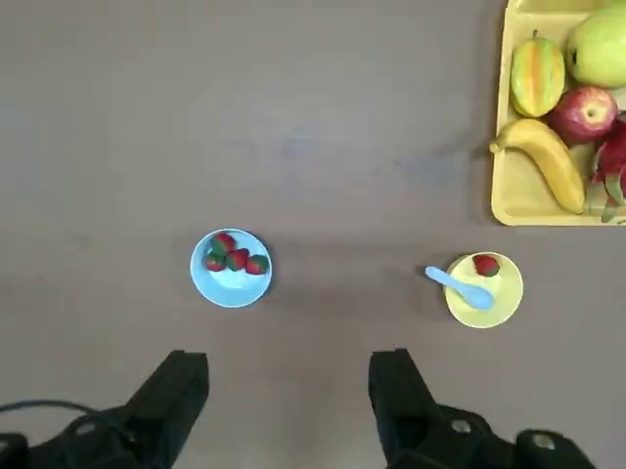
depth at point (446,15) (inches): 21.6
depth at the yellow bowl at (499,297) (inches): 23.4
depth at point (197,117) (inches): 22.3
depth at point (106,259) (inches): 23.6
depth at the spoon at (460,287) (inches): 22.6
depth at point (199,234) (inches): 23.4
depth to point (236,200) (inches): 23.1
